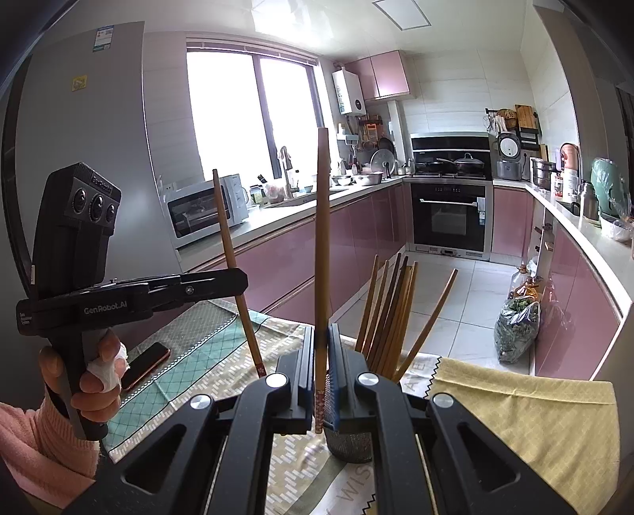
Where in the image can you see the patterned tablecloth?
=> (190, 356)
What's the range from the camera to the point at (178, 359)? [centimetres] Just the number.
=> 42.5
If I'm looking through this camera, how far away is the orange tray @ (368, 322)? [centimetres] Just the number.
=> No orange tray in this image.
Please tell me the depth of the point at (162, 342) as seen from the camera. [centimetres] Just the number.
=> 48.1
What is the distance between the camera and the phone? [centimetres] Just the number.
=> 40.2
